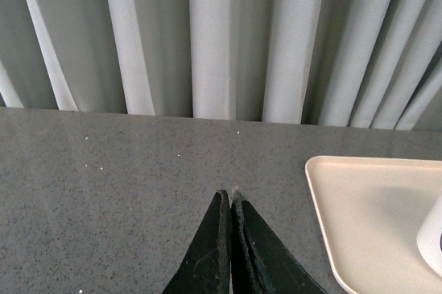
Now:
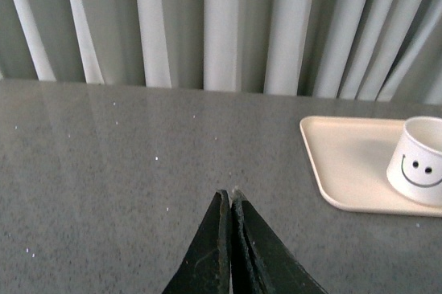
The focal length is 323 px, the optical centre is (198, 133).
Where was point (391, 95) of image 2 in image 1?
[413, 124]
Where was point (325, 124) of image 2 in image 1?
[336, 165]
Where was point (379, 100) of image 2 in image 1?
[398, 128]
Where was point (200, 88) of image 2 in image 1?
[189, 116]
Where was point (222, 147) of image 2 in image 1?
[210, 201]
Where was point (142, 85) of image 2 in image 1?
[122, 113]
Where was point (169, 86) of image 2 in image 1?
[152, 113]
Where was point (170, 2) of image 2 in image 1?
[149, 20]
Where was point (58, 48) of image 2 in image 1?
[24, 72]
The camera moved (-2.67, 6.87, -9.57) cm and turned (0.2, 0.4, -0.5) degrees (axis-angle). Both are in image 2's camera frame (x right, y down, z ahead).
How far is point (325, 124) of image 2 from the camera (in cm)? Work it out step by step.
Match in image 1: (336, 165)
Lens distortion: small
Without the rotation = (336, 165) rotated by (-0.2, -0.4, 0.5) degrees = (333, 167)
Parallax in y = 167 − 124 = 43 px
Pixels from centre = 167 − 133 = 34 px
Depth = (focal length × move down − pixels from centre × move ahead) / parallax = (323 × 6.87 − 34 × (-9.57)) / 43 = (2219.01 − (-325.38)) / 43 = 2544.39 / 43 = 59.2 cm
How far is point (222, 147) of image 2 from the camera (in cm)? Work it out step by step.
Match in image 1: (210, 201)
Lens distortion: small
Without the rotation = (210, 201) rotated by (-0.2, -0.4, 0.5) degrees = (207, 202)
Parallax in y = 202 − 147 = 55 px
Pixels from centre = 202 − 133 = 69 px
Depth = (focal length × move down − pixels from centre × move ahead) / parallax = (323 × 6.87 − 69 × (-9.57)) / 55 = (2219.01 − (-660.33)) / 55 = 2879.34 / 55 = 52.4 cm
